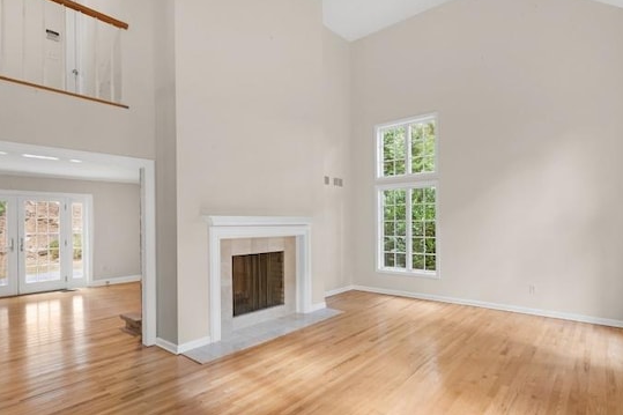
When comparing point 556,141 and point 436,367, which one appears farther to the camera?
point 556,141

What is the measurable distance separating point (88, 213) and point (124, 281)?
5.89ft

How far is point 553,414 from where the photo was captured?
2.27 metres

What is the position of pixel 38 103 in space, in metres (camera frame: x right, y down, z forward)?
(-2.45, -0.93, 3.32)

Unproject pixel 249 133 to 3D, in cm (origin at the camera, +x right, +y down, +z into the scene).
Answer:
(-77, -92, 443)

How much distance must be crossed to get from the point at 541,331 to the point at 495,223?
65.3 inches

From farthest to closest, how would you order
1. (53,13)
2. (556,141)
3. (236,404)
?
(53,13)
(556,141)
(236,404)

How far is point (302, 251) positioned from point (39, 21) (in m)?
5.54

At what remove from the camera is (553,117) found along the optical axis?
182 inches

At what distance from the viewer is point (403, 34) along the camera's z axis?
6.22m

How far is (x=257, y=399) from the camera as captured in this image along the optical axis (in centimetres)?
262

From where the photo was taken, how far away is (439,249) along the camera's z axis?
5.65 meters

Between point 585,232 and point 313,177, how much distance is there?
12.4ft

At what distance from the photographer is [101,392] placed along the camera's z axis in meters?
2.83

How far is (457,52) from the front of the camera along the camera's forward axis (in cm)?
556

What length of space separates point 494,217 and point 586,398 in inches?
118

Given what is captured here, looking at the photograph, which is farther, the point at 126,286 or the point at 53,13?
the point at 126,286

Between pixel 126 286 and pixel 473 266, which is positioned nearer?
pixel 473 266

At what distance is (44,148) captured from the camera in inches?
131

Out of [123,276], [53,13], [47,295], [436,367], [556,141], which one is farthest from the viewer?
[123,276]

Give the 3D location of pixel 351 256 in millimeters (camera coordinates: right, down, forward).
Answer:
(817, 968, 6779)

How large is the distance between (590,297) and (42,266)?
31.9 ft

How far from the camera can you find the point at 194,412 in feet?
8.09
